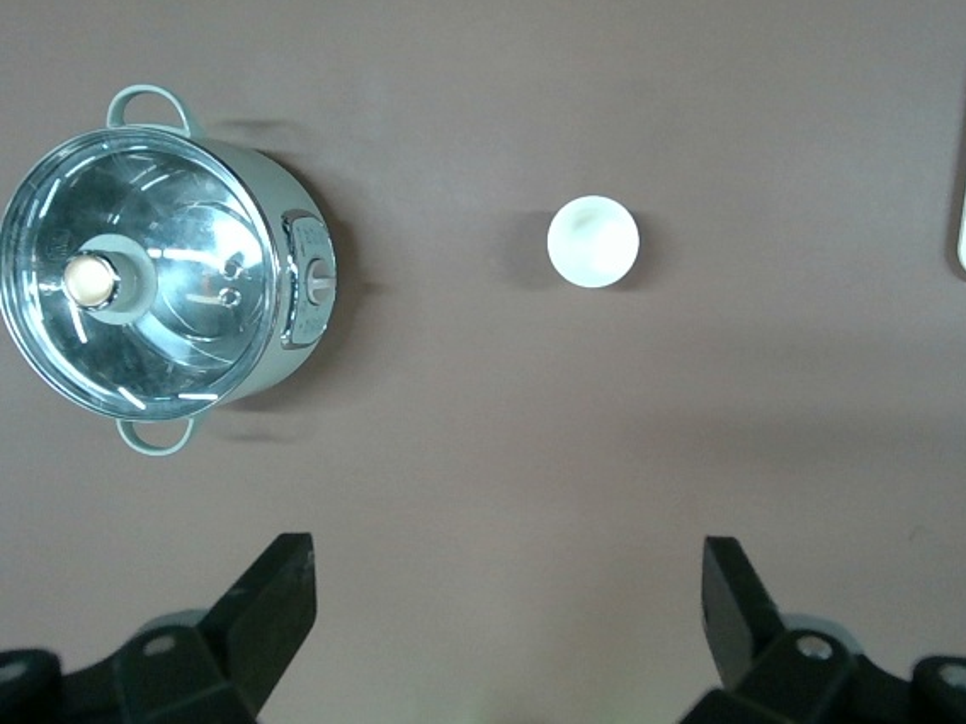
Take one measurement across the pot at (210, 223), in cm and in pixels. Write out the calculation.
Actual size ≈ 26.4 cm
Edge pixels: (50, 382), (271, 161)
Apparent size = √((271 − 50)² + (382 − 161)²) = 313 px
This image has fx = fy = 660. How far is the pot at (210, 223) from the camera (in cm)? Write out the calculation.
Distance from the camera = focal length × actual size / apparent size = 660 × 26.4 / 313 = 55.7 cm
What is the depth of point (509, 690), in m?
0.70
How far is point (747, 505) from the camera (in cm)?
66.1
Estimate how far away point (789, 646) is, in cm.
10.6
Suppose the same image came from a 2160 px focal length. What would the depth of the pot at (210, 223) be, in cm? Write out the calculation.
Distance from the camera = focal length × actual size / apparent size = 2160 × 26.4 / 313 = 182.2 cm
